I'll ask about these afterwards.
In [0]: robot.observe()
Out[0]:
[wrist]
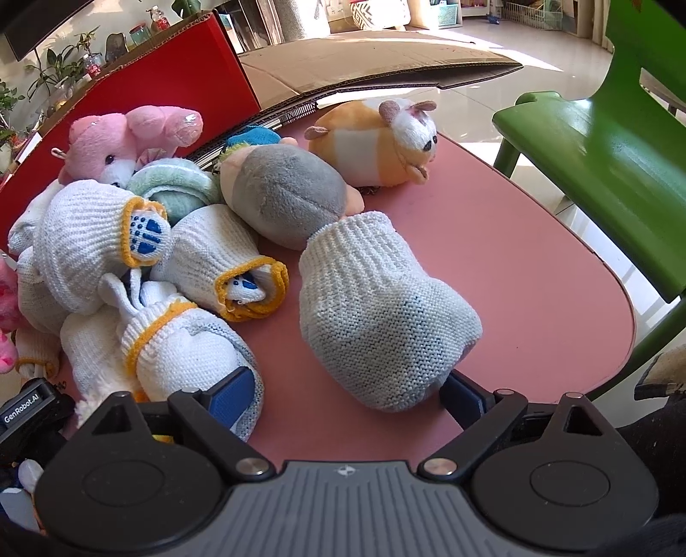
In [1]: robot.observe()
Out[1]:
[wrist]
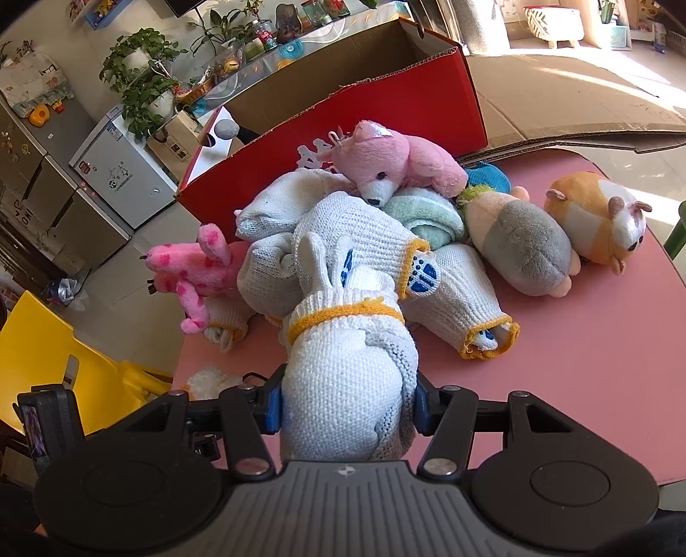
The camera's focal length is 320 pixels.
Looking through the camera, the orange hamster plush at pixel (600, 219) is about 7 inches away.
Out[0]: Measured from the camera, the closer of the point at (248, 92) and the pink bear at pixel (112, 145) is the pink bear at pixel (112, 145).
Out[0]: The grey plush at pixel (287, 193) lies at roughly 6 inches from the camera.
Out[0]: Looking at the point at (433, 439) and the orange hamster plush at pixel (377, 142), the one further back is the orange hamster plush at pixel (377, 142).
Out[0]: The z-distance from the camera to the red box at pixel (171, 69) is 7 inches.
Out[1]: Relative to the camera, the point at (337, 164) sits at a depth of 8 inches.
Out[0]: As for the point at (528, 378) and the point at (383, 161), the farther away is the point at (383, 161).
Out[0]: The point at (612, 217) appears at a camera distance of 7 inches.
